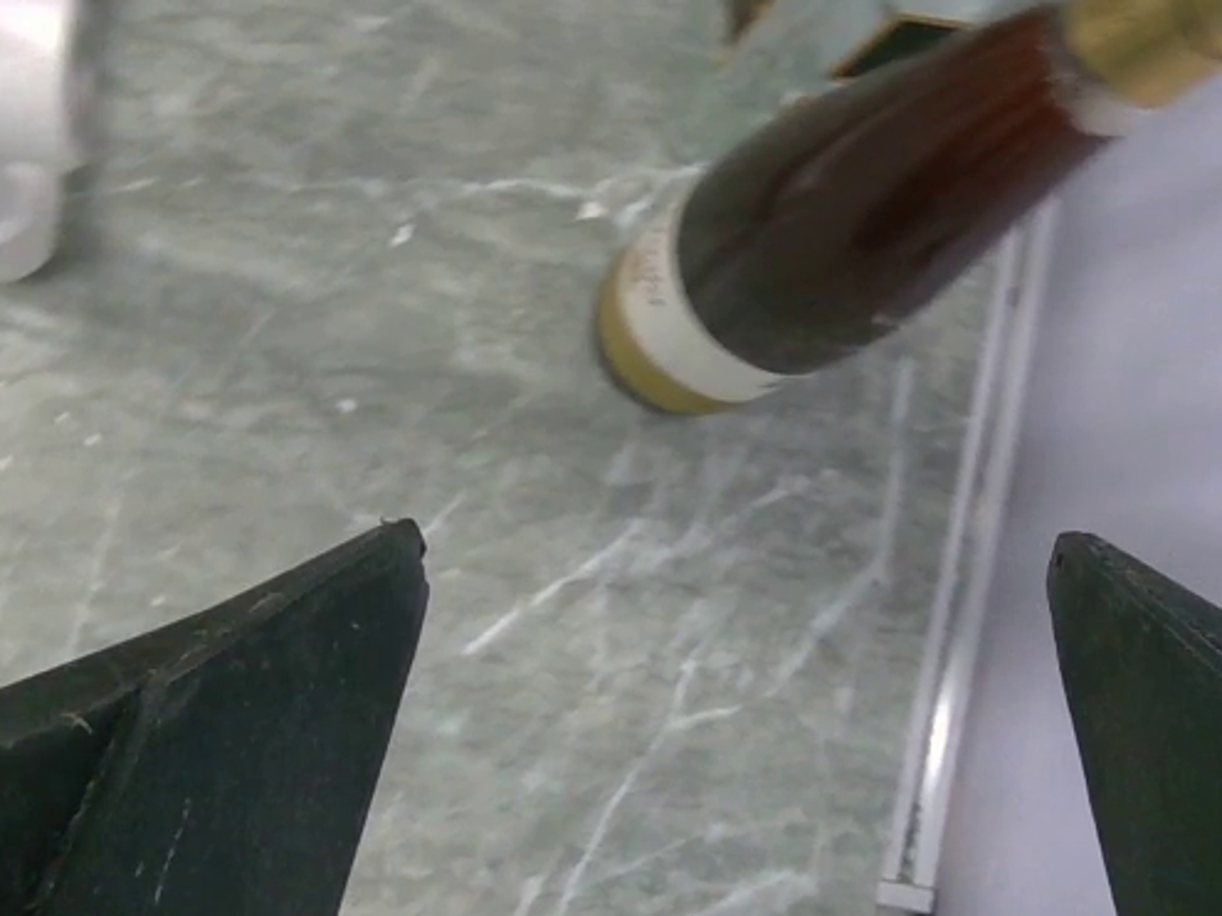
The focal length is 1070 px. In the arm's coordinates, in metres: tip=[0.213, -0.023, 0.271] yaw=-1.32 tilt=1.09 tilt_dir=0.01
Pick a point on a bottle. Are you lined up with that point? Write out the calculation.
Bottle: pixel (865, 196)
Going straight down, the gripper lands at: (461, 574)
Error right in the image ~ 0.065 m
Error up in the image ~ 0.088 m
Image right, in the arm's axes = (cos(yaw), sin(yaw)) = (cos(-1.32), sin(-1.32)) = (0.248, -0.969)
Image up, in the arm's axes = (-sin(yaw), cos(yaw)) = (0.969, 0.248)
Move = error right * image right + error up * image up = 0.065 * (0.248, -0.969) + 0.088 * (0.969, 0.248) = (0.101, -0.041) m
New position = tip + move = (0.213, -0.023) + (0.101, -0.041) = (0.314, -0.064) m
Distance to move = sqrt(0.101**2 + (-0.041)**2) = 0.109 m
Lined up (within 0.02 m)? 0.109 >= 0.02, so no
